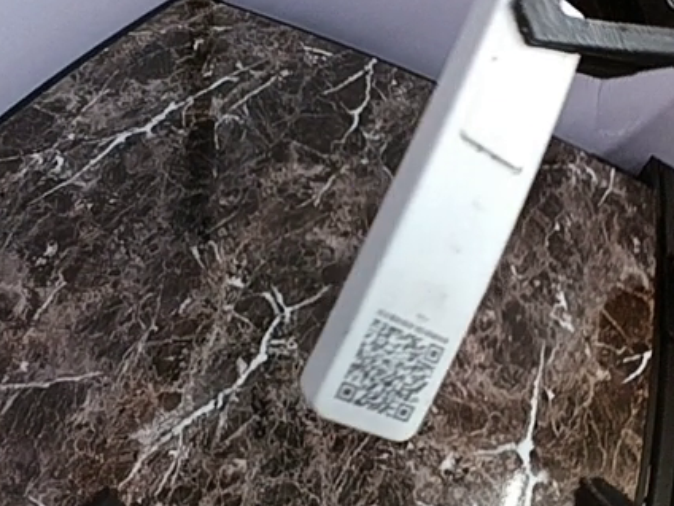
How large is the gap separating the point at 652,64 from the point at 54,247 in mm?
444

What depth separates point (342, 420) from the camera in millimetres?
151

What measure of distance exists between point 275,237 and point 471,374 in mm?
203

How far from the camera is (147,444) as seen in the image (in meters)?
0.35

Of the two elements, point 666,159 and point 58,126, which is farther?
point 666,159

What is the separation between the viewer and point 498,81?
0.491 ft

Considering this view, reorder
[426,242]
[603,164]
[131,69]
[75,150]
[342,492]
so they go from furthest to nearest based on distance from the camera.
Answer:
[603,164] → [131,69] → [75,150] → [342,492] → [426,242]

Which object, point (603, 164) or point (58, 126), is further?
point (603, 164)

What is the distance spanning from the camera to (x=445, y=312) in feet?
0.50

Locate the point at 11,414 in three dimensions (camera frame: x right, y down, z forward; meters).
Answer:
(-0.233, 0.118, 0.334)

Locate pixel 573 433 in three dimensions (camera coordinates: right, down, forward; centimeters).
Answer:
(19.4, 15.0, 40.5)

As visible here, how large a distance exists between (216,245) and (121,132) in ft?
0.58

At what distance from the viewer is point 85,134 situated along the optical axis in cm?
51.0

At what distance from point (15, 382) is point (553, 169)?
594 mm

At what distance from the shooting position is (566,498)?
0.37m

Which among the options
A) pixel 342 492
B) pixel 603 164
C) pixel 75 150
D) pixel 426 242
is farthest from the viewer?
pixel 603 164

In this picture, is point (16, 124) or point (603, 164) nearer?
point (16, 124)

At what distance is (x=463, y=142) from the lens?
0.15 meters

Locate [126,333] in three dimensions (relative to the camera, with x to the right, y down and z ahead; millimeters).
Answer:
(-161, 62, 394)

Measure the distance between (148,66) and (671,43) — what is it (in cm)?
57.7

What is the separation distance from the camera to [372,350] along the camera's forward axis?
15.0 cm

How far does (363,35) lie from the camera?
0.74 meters

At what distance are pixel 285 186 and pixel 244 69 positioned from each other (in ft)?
0.65
